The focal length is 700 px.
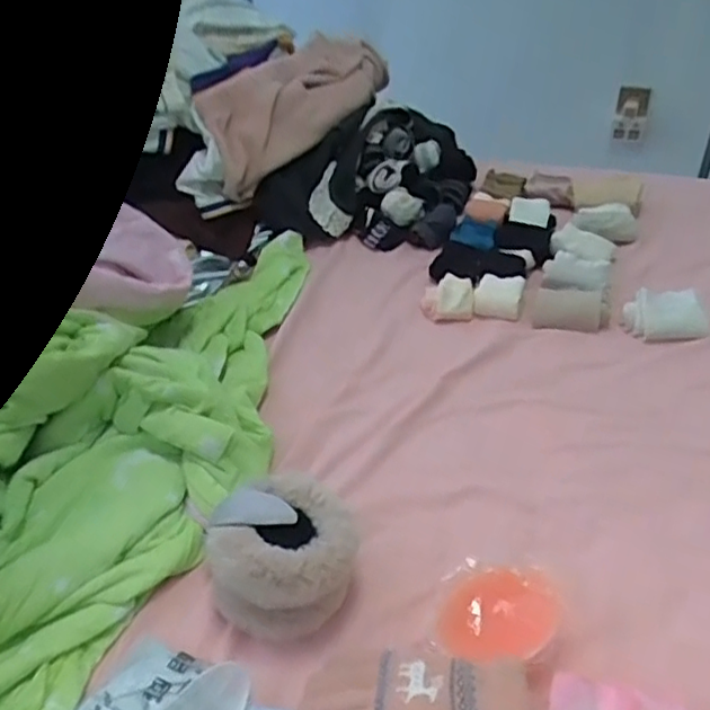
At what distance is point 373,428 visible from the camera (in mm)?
872

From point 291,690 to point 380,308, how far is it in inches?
22.39

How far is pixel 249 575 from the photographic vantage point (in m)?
0.630

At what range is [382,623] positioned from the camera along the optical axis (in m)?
0.690

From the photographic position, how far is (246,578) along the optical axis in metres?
0.631

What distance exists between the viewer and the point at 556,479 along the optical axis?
0.800 meters

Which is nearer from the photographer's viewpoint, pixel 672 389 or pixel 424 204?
pixel 672 389

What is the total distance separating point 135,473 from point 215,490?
0.104m

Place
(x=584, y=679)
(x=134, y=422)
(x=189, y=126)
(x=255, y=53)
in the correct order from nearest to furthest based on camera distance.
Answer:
(x=584, y=679) < (x=134, y=422) < (x=189, y=126) < (x=255, y=53)

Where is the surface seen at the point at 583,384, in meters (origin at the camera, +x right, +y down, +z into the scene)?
(0.297, 0.039, 0.906)

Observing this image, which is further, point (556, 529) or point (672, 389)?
point (672, 389)

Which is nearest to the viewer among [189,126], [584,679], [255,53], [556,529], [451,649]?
[584,679]

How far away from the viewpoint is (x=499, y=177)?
4.306ft

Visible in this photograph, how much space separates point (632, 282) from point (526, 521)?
514mm

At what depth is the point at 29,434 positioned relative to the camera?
2.709 feet

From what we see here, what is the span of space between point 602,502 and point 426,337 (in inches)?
14.03

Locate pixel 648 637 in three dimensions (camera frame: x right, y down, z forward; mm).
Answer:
(272, 262, 646)

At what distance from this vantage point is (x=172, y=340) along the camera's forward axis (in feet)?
3.416

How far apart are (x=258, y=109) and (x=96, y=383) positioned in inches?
23.07

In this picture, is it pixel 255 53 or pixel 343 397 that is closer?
pixel 343 397

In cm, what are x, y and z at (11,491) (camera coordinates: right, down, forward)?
(-40.1, 16.0, 81.4)

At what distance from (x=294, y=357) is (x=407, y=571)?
0.347 m

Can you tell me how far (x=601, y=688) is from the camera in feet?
1.887
